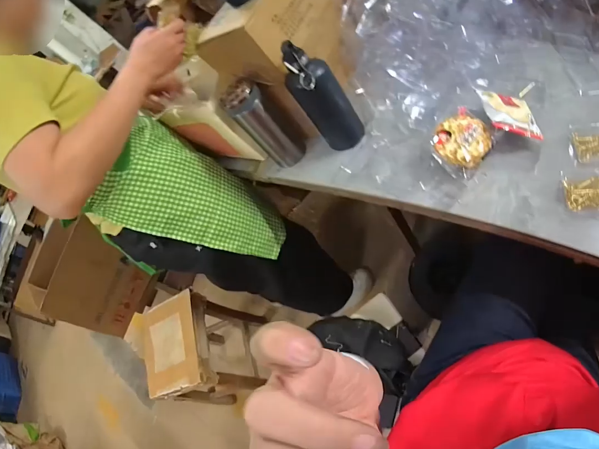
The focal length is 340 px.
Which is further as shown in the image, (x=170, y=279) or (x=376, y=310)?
(x=170, y=279)

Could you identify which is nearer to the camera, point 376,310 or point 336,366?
point 336,366

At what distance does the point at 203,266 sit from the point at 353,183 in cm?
33.6

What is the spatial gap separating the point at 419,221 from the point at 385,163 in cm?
74.8

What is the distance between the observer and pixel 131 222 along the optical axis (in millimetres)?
554

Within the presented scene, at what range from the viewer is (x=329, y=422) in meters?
0.101

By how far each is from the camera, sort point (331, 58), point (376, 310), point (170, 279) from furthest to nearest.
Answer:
point (170, 279), point (376, 310), point (331, 58)

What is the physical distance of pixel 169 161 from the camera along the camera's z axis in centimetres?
57.5

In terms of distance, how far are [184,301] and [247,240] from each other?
1.574ft

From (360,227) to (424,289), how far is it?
0.392 meters

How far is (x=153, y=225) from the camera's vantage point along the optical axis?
0.570 metres

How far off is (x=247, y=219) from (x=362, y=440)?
618 millimetres

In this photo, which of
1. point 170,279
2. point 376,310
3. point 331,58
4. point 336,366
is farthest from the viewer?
point 170,279

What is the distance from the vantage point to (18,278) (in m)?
2.079

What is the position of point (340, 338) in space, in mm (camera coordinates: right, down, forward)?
(82, 228, 655)

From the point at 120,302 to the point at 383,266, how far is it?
1.091 metres

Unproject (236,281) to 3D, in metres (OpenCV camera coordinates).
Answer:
(-0.142, 0.127, 0.745)

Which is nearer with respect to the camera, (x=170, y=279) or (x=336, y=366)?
(x=336, y=366)

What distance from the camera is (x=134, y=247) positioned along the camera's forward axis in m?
0.602

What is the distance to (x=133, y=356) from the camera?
1.621 meters

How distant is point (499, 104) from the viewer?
1.386 ft

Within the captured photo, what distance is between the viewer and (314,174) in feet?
1.925

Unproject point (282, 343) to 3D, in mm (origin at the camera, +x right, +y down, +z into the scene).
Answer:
(-6, 40, 110)
